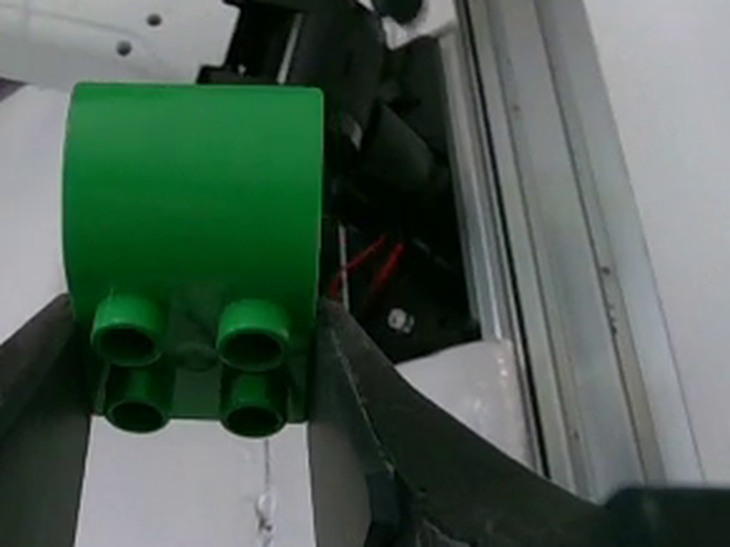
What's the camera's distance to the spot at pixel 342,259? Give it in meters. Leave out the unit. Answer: 0.54
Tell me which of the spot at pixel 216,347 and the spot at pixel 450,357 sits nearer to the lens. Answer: spot at pixel 216,347
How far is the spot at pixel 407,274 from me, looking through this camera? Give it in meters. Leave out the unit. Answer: 0.52
